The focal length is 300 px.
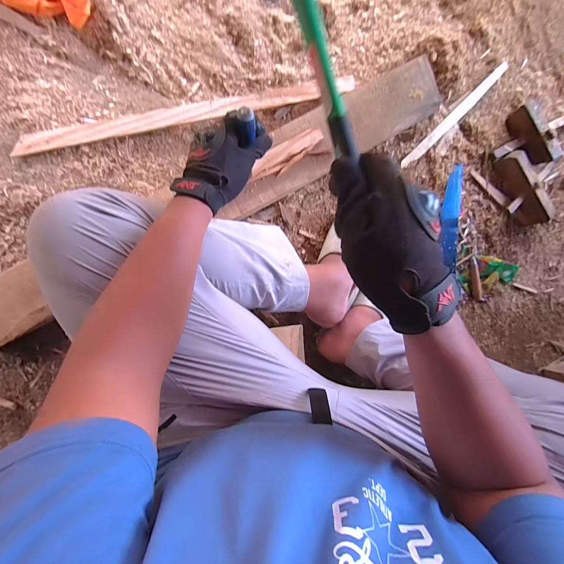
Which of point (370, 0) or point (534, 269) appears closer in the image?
point (370, 0)

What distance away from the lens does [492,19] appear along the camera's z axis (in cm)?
69.3

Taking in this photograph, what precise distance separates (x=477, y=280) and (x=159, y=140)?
0.817 m

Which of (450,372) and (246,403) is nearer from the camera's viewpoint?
(450,372)

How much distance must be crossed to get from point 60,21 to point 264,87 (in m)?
0.414

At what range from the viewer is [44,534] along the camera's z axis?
6.49 inches

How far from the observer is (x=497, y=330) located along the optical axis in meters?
0.761

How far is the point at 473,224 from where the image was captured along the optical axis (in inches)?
28.80

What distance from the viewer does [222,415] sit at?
390 mm

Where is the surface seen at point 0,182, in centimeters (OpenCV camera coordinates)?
(-55.3, -19.6, 59.9)

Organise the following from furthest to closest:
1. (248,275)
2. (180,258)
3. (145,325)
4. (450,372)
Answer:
(248,275), (180,258), (145,325), (450,372)

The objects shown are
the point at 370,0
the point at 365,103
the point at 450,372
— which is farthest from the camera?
the point at 370,0

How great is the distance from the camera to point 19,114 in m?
0.604

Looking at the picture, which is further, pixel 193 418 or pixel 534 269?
pixel 534 269

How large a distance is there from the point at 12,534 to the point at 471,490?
379 millimetres

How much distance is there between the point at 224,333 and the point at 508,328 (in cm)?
75.5

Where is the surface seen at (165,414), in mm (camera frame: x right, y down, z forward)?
(-150, 171, 386)

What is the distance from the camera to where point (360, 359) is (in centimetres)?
59.8

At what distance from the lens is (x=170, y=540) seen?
187mm

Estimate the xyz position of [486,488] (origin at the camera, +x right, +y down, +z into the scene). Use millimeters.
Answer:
(206, 206, 293)

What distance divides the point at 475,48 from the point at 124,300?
92.1 centimetres

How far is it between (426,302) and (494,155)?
2.285 ft

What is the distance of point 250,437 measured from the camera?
31.7 cm
